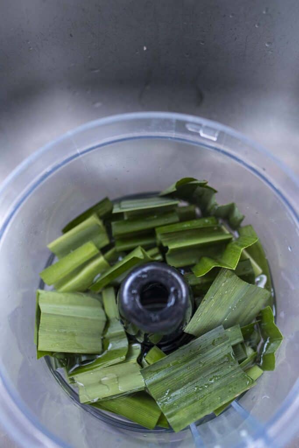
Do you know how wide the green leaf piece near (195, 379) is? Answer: 47 mm
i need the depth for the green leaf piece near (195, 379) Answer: 331 mm
